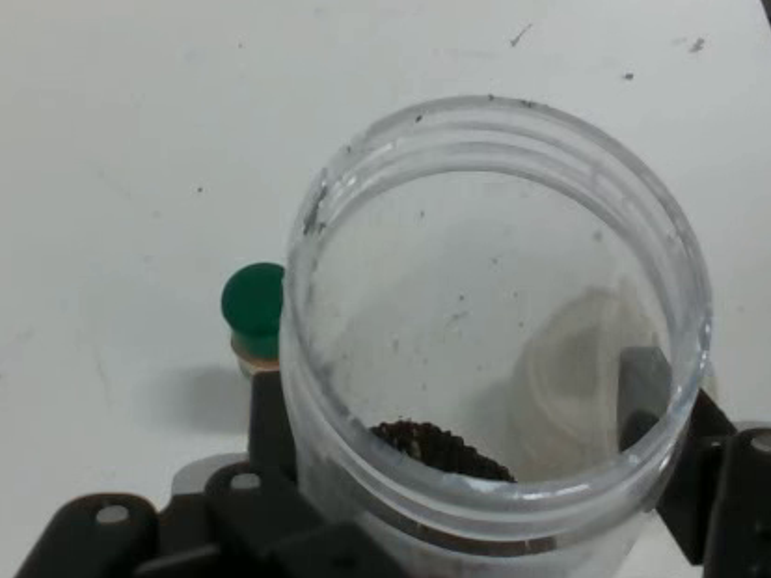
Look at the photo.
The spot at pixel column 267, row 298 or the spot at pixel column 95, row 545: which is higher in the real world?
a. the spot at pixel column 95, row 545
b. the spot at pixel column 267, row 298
a
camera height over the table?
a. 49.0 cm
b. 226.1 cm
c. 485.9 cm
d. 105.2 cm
a
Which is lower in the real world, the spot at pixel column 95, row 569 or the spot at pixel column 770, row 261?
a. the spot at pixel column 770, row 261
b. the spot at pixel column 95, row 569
a
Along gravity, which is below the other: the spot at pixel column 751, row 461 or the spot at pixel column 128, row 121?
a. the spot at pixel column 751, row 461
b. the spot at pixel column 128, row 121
b
